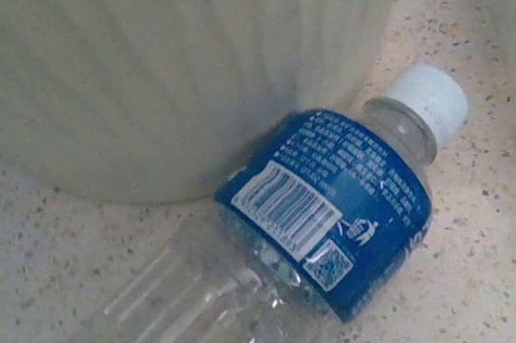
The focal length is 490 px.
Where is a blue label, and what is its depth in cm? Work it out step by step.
Position in the image: (331, 206)
Endpoints: (269, 142), (400, 264)
Apparent size = sqrt((400 - 269)^2 + (264 - 142)^2) = 179 px
Physical size ≈ 5.7 cm
Distance = focal length * physical size / apparent size = 490 * 5.7 / 179 = 15.6 cm
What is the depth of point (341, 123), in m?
0.151
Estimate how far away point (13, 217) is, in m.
0.228
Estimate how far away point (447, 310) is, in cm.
18.8
